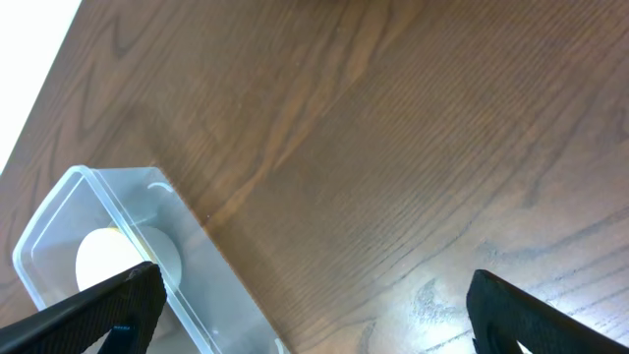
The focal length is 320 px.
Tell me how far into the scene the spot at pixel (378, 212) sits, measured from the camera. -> About 30 centimeters.
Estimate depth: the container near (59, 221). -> About 36 centimeters.
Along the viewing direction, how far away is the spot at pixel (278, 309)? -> About 36 centimeters.
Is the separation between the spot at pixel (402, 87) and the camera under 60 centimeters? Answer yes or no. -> Yes.
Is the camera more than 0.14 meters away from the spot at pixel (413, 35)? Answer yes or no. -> Yes.
